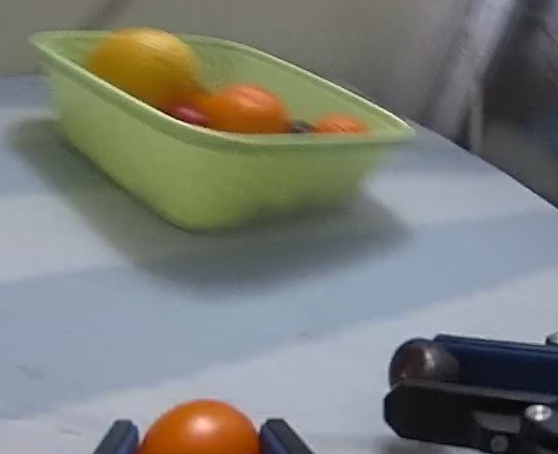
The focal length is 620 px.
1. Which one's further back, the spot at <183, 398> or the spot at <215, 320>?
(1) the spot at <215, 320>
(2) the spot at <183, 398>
(1) the spot at <215, 320>
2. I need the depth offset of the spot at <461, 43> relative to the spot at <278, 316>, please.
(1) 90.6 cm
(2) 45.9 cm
(2) 45.9 cm
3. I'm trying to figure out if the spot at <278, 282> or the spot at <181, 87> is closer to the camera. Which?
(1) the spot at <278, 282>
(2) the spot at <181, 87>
(1) the spot at <278, 282>
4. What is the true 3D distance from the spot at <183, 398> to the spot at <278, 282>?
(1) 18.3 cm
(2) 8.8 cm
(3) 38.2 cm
(2) 8.8 cm
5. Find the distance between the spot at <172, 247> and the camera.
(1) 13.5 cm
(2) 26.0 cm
(2) 26.0 cm
